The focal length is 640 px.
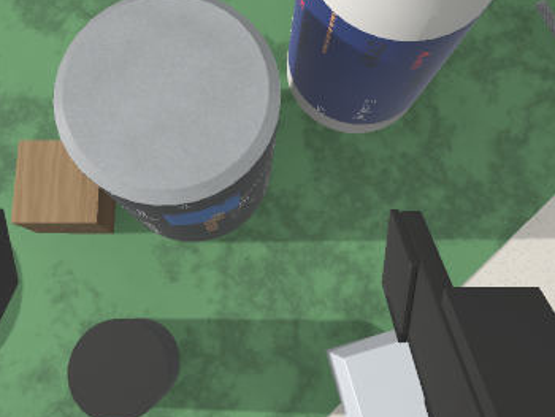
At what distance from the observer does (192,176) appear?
0.197m

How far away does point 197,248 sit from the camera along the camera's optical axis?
0.995ft

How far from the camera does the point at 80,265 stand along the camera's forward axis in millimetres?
300

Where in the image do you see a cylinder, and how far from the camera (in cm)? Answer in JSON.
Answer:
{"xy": [122, 368], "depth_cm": 24.9}

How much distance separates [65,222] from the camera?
0.876 feet

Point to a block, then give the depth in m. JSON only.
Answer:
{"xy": [57, 192], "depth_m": 0.269}

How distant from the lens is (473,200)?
0.313 m

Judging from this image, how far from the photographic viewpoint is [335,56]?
0.236 meters

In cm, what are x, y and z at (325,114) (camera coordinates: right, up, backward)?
(2.3, 4.4, -30.0)

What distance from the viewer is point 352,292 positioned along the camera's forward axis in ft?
0.995

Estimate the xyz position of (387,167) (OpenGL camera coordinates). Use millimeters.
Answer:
(53, 20, -314)

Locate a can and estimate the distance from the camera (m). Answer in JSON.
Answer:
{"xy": [172, 111], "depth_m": 0.200}

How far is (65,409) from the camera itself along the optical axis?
0.290 meters
